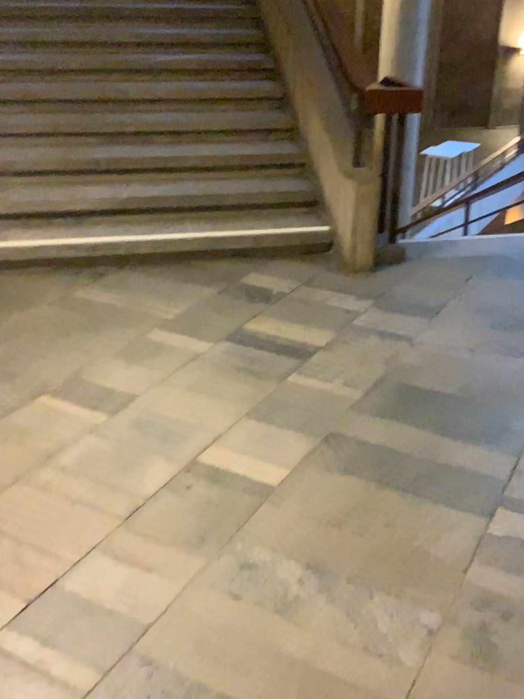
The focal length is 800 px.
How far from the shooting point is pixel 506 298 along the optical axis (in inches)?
150

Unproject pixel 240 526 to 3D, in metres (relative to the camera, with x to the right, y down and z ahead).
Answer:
(-0.06, 0.49, 2.28)

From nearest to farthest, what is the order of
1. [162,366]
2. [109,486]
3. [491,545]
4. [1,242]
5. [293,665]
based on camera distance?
[293,665] < [491,545] < [109,486] < [162,366] < [1,242]

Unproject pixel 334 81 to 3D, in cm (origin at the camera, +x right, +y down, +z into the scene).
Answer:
(39, -143, 417)

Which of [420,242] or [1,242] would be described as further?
[420,242]

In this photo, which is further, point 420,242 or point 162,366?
point 420,242

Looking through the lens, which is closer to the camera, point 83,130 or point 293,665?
point 293,665

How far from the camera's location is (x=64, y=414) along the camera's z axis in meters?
2.82

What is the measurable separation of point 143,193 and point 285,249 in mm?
858

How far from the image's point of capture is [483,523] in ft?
7.51

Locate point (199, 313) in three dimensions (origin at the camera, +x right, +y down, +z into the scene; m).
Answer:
(-0.28, -0.16, 3.62)

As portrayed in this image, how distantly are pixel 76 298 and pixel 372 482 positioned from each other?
1866mm

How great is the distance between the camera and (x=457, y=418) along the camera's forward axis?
2.82 metres

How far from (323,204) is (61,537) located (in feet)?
8.76

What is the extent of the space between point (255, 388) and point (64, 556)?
106 centimetres

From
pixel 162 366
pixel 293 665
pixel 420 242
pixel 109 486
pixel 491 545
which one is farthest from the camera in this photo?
pixel 420 242

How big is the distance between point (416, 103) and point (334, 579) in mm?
2628

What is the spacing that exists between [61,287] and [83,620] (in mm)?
2196

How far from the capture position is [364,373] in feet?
10.3

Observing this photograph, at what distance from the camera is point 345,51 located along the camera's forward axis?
419cm

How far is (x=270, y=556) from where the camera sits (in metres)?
2.17

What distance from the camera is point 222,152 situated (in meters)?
4.74

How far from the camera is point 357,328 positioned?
3.51 meters
